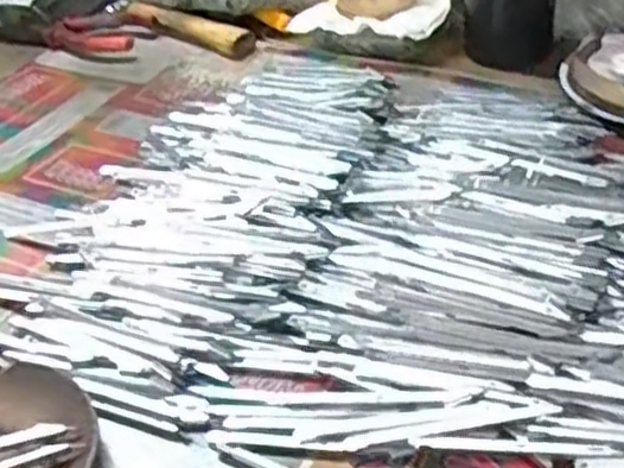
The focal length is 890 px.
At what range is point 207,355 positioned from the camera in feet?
1.381

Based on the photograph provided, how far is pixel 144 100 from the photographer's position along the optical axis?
2.130 feet

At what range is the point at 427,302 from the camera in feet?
1.345

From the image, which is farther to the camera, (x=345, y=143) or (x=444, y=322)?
(x=345, y=143)

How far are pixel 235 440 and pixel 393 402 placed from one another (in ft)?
0.229

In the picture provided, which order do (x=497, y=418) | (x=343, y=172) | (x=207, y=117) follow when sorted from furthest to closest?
(x=207, y=117), (x=343, y=172), (x=497, y=418)

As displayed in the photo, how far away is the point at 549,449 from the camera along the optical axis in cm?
35.6

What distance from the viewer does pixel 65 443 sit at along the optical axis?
0.383m

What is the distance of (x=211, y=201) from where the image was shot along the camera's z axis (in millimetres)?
485

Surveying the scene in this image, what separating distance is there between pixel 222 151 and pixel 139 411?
17.7 cm

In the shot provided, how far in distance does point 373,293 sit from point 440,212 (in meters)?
0.055

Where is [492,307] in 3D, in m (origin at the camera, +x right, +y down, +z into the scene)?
(0.081, 0.033, 0.398)

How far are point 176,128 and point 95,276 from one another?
0.500 feet

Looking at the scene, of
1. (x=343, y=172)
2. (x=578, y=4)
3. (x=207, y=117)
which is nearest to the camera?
(x=343, y=172)

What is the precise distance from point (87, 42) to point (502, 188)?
38.4 cm

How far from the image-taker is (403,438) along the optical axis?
372mm

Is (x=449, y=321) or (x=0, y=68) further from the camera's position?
(x=0, y=68)

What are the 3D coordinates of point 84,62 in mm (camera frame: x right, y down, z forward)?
(-174, -131, 689)

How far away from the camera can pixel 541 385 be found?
376 millimetres

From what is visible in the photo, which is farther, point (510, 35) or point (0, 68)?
point (0, 68)

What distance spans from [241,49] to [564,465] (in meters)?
0.428

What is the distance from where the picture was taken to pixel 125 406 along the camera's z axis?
1.321ft

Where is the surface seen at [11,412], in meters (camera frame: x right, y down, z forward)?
(-0.134, 0.080, 0.406)
